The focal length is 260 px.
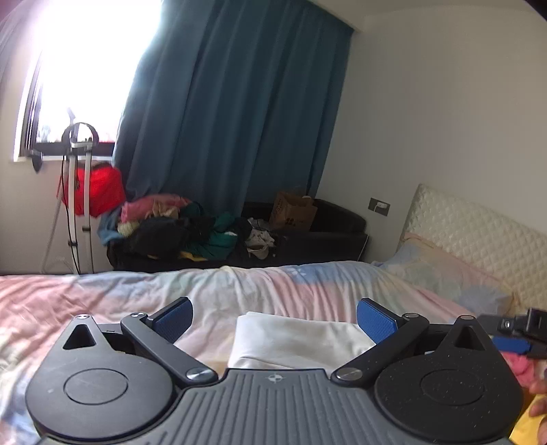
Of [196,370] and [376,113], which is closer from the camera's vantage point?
[196,370]

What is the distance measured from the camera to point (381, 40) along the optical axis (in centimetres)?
142.5

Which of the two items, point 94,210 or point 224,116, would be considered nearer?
point 94,210

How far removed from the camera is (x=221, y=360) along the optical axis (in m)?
0.49

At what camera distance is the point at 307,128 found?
1892 mm

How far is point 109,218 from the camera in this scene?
1271mm

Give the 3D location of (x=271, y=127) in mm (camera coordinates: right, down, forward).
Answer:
(-33, -832, 1746)

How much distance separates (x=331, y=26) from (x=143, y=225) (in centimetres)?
211.6

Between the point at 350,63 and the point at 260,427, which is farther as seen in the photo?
the point at 350,63

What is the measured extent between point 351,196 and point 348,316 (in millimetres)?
1293

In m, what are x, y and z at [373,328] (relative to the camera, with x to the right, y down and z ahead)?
(0.048, 0.043, 0.114)

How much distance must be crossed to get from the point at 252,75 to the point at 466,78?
1422mm

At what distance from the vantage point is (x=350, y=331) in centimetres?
51.6

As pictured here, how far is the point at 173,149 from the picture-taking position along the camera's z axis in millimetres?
1439

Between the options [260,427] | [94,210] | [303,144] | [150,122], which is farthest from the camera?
[303,144]

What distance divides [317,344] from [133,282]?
20.20 inches

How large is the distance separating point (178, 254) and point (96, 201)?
54.7 centimetres

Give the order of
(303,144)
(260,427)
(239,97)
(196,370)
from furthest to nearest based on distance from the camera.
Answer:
(303,144), (239,97), (196,370), (260,427)

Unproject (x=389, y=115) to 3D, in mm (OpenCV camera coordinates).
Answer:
(790, -868, 1487)

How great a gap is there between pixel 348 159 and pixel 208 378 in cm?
200.1

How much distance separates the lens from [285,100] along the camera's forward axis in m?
1.71

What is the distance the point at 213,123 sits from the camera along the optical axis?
152.4 centimetres

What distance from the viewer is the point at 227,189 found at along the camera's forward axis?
174.8 centimetres
